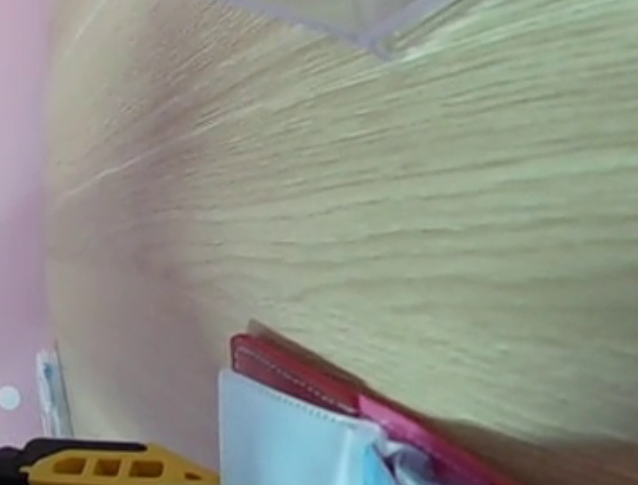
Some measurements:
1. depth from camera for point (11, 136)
Approx. 63.9cm
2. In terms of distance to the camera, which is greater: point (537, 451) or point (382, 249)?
Point (382, 249)
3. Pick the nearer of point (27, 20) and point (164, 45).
Point (164, 45)
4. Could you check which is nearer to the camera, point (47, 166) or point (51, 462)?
Point (51, 462)
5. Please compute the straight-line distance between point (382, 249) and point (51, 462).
Approx. 12.7cm
